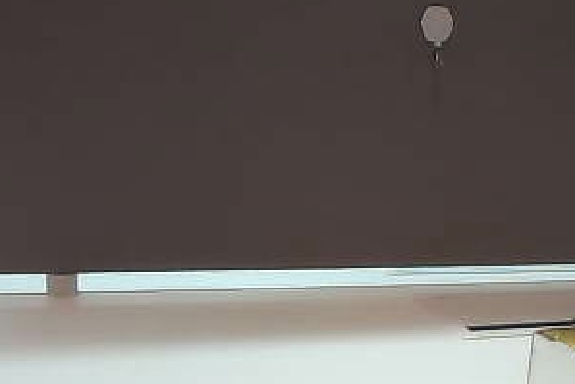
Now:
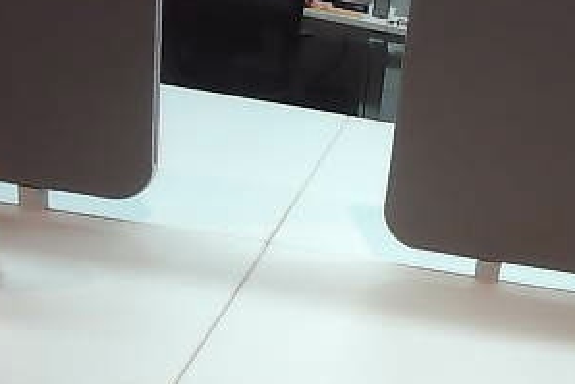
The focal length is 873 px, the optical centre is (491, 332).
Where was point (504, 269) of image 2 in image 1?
[82, 279]
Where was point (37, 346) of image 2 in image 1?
out of view
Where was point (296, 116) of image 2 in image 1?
out of view
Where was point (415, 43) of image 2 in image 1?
out of view
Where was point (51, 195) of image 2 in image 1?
out of view
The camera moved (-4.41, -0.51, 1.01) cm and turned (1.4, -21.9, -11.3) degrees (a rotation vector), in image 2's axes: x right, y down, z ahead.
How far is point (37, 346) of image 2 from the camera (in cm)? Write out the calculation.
In image 1: out of view, so can't triangulate
Depth by eye ≈ 54.1 cm
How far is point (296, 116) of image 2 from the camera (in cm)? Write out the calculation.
In image 1: out of view, so can't triangulate
Depth by eye ≈ 137.4 cm
